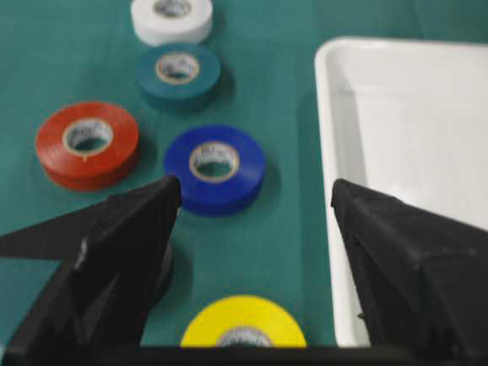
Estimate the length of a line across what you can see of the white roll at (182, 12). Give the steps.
Real span ≈ 7.4 cm
Opposite edges: (132, 16), (212, 11)
Span in pixels = √((212 - 132)² + (16 - 11)²) = 80 px
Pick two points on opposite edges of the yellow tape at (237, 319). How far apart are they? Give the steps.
Real span ≈ 6.1 cm
Opposite edges: (193, 321), (295, 321)
Span in pixels = 295 - 193 = 102 px
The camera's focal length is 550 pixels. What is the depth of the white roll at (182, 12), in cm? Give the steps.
Depth = focal length · real span / span in pixels = 550 · 7.4 / 80 = 50.9 cm
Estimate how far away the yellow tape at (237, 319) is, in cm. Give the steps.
Depth = focal length · real span / span in pixels = 550 · 6.1 / 102 = 32.9 cm
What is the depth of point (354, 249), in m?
0.14
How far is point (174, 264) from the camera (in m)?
0.37
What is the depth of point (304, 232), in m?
0.39
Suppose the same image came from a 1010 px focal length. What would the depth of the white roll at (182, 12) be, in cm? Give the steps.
Depth = focal length · real span / span in pixels = 1010 · 7.4 / 80 = 93.4 cm
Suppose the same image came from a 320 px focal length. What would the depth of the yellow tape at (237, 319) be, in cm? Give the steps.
Depth = focal length · real span / span in pixels = 320 · 6.1 / 102 = 19.1 cm
